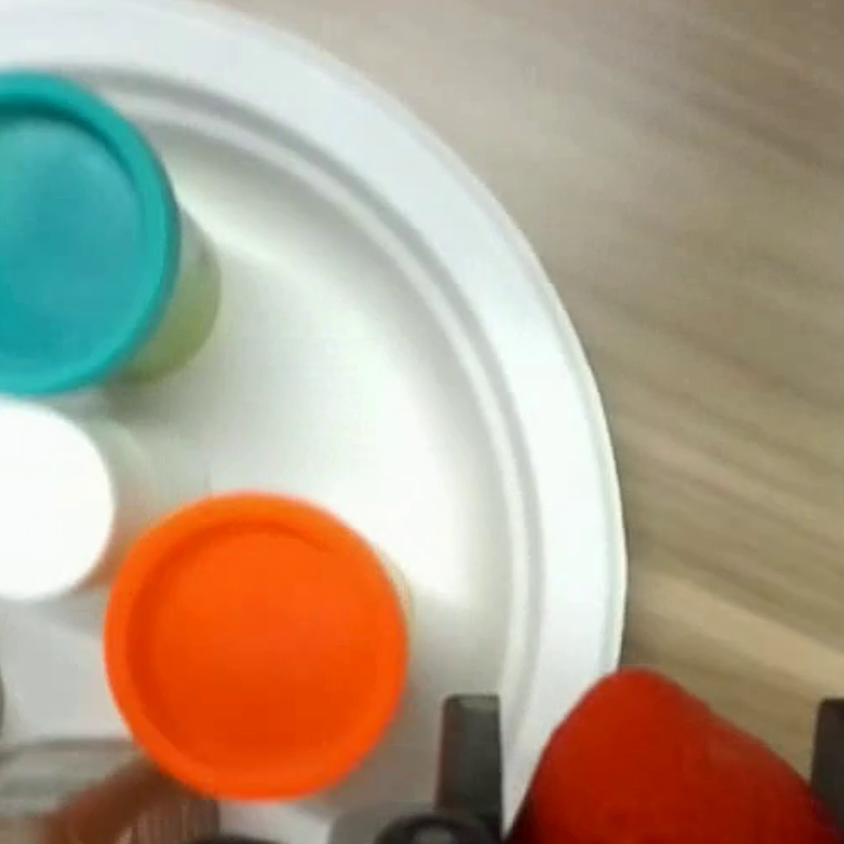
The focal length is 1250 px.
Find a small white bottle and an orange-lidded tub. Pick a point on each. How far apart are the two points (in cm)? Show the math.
Small white bottle: at (22, 501), depth ≈ 20.5 cm
Orange-lidded tub: at (257, 646), depth ≈ 20.7 cm
Offset across the image ≈ 4.5 cm
Depth offset = 20.7 - 20.5 = 0.2 cm
Distance = √(offset across the image² + depth offset²) = √(4.5² + 0.2²) = 4.5 cm
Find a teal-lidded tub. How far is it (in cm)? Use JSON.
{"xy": [22, 231], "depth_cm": 20.5}
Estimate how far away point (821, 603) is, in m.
0.245
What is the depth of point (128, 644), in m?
0.206
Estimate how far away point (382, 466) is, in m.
0.253
